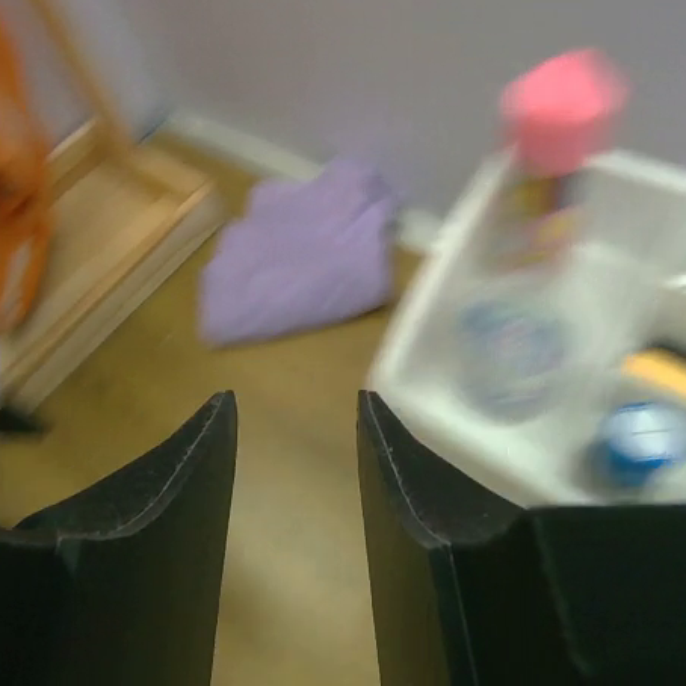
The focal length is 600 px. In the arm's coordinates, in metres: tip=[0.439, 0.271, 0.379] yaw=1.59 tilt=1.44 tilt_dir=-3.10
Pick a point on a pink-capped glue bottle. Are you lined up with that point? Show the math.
Pink-capped glue bottle: pixel (558, 127)
Spot straight below the gripper: (381, 602)
Error right in the image ≈ 0.105 m
Error up in the image ≈ 0.143 m
Image right, in the arm's axes = (cos(yaw), sin(yaw)) = (cos(1.59), sin(1.59)) = (-0.019, 1.000)
Image up, in the arm's axes = (-sin(yaw), cos(yaw)) = (-1.000, -0.019)
Move = error right * image right + error up * image up = 0.105 * (-0.019, 1.000) + 0.143 * (-1.000, -0.019) = (-0.145, 0.102) m
Target = tip + move = (0.439, 0.271) + (-0.145, 0.102) = (0.294, 0.373) m
Distance to move = sqrt((-0.145)^2 + 0.102^2) = 0.177 m
Lined up (within 0.02 m)? 0.177 >= 0.02, so no
